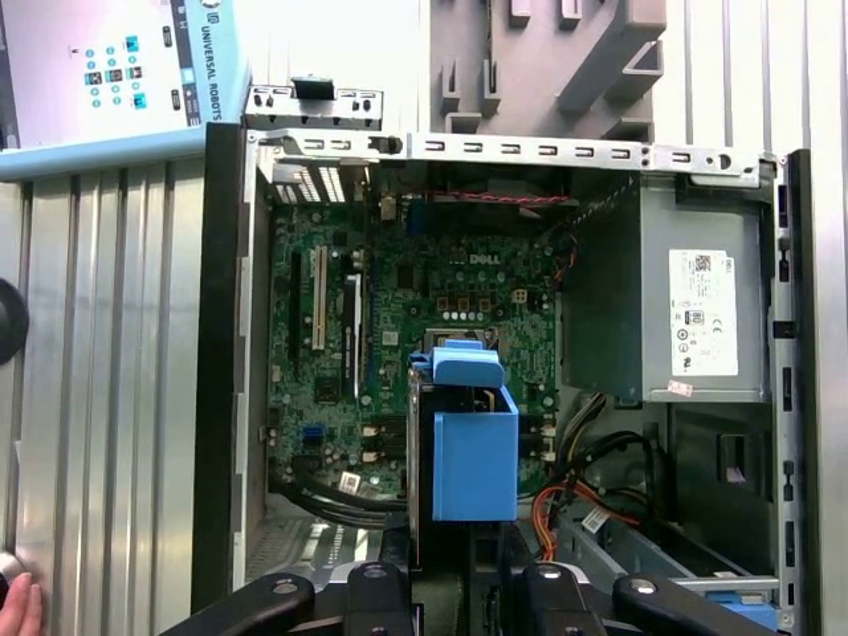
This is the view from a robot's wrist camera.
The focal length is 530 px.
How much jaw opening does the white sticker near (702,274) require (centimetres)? about 4.2 centimetres
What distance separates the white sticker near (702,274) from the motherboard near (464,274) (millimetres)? about 191 millimetres
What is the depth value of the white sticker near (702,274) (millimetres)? about 323 millimetres
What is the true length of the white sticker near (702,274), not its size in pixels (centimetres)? about 7.7 centimetres
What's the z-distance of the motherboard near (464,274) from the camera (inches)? about 17.9 inches
